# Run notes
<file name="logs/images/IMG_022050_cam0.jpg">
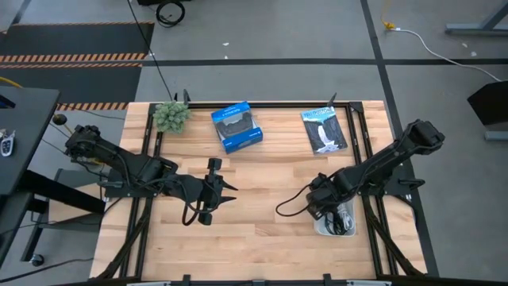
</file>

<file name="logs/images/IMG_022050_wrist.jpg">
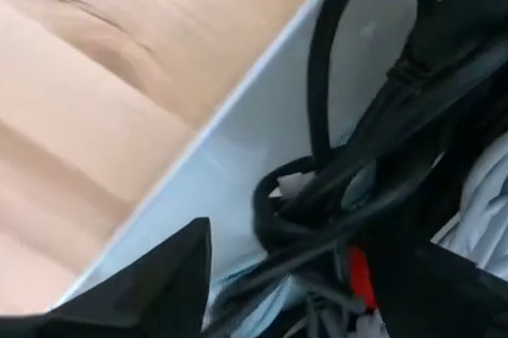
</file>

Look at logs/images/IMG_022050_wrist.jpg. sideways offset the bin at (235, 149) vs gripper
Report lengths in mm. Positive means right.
-18
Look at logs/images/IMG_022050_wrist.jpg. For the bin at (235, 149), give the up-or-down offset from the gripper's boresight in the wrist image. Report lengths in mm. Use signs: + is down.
-9
